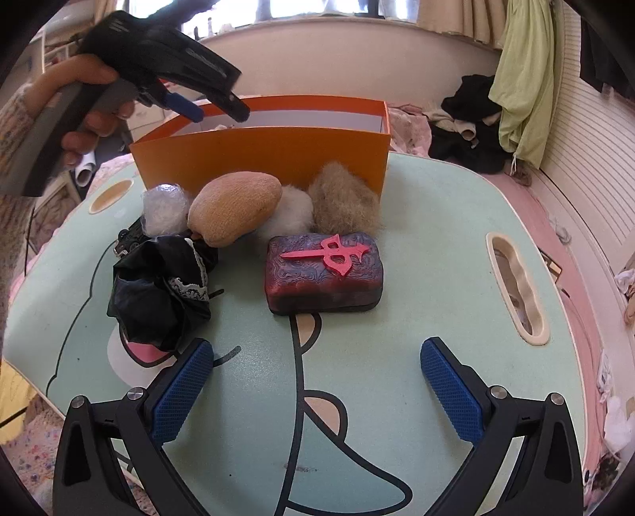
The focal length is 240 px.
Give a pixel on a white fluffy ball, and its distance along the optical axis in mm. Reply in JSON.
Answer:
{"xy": [290, 210], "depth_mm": 150}

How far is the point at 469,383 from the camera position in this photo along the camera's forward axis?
69 millimetres

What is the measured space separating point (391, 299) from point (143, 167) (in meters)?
0.247

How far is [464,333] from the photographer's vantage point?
0.122 meters

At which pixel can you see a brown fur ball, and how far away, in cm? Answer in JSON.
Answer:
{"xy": [345, 203], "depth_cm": 15.0}

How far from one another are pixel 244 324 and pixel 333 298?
0.051m

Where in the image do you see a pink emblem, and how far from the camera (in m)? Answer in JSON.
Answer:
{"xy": [329, 252], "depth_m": 0.130}

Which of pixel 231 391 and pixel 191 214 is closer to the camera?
pixel 231 391

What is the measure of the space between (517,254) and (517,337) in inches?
3.22

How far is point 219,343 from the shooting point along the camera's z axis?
0.122 meters

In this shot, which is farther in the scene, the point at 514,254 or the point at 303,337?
the point at 514,254

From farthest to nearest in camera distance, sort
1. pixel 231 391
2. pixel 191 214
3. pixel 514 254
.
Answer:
pixel 514 254, pixel 191 214, pixel 231 391

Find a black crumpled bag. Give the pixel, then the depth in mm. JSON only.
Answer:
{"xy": [159, 290], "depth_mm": 104}

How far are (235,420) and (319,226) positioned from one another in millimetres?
120

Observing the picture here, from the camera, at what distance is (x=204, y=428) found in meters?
0.091

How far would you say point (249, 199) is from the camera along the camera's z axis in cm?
12.6

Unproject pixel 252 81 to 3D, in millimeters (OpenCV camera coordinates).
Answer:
(-426, -1281, 1293)

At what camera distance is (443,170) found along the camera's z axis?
0.246 metres

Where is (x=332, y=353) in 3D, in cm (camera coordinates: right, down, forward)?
(1.0, 4.5, 12.0)

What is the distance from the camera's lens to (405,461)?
0.267ft

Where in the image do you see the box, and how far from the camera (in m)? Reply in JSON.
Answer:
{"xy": [262, 151], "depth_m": 0.164}

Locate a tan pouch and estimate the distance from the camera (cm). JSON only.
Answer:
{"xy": [234, 206], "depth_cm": 12.5}

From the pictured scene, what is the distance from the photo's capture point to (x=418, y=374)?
4.33 inches
